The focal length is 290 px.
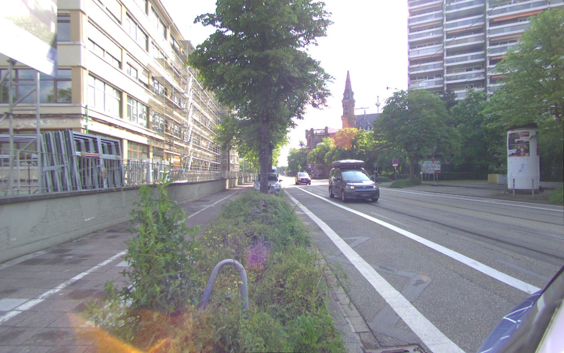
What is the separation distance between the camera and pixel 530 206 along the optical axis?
38.4 feet

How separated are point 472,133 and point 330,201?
101ft

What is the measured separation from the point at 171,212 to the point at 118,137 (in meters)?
18.2

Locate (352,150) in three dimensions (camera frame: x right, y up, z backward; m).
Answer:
(14.24, 4.18, -56.04)

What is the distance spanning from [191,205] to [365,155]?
49.6 m

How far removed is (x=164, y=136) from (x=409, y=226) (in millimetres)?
31882

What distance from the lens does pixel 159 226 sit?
8126 millimetres

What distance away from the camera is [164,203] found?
11.6 m

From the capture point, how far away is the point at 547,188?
21023mm

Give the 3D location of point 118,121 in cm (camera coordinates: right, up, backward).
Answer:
(-1405, 433, -2569)

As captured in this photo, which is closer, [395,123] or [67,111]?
[67,111]

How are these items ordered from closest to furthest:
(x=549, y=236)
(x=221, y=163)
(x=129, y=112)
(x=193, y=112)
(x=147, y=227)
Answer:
1. (x=549, y=236)
2. (x=147, y=227)
3. (x=129, y=112)
4. (x=193, y=112)
5. (x=221, y=163)

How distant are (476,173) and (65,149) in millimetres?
44755

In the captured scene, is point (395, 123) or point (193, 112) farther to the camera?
point (193, 112)

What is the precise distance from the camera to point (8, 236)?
185 inches

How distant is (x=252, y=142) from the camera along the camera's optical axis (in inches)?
482

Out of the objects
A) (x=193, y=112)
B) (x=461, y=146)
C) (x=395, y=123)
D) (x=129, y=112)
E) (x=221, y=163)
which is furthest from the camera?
(x=221, y=163)

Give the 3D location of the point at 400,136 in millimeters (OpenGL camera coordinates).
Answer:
(12827, 3750, -30642)

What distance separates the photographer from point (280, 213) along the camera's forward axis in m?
7.22

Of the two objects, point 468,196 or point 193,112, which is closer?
point 468,196

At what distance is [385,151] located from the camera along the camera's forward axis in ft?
188

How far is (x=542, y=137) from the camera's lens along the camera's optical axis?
69.3ft

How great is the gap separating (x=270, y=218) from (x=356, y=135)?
5416cm
